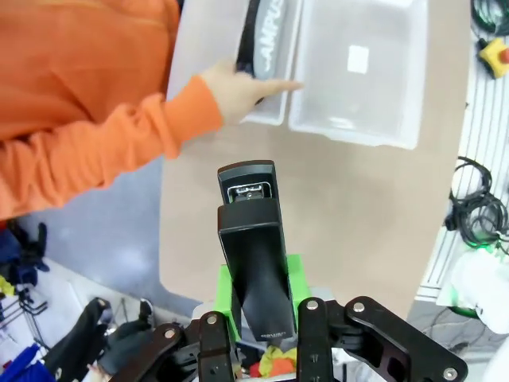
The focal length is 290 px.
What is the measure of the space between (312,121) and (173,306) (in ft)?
5.676

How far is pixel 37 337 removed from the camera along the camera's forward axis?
257.7cm

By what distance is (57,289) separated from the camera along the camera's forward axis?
7.120ft

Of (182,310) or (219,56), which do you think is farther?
(182,310)

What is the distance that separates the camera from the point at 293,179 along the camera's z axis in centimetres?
54.7

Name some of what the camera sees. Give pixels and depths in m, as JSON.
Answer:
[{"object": "black stapler", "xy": [252, 243], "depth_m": 0.118}]

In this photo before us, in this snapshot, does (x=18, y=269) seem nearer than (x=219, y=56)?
No

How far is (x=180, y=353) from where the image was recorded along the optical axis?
0.311 ft

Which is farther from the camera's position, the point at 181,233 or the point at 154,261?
the point at 154,261

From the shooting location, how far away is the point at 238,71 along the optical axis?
43.8 cm

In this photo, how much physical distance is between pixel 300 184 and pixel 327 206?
0.227 feet

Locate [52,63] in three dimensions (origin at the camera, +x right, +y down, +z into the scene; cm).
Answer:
(-30.4, -19.8, 32.6)

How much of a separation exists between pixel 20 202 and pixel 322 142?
1.667 feet

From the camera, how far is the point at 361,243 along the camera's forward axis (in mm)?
544

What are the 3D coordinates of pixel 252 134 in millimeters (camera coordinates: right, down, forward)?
(-5, -116, 545)

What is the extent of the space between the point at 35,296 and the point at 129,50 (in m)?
3.185

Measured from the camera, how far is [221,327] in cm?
10.0

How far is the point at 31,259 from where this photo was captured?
207.9 cm
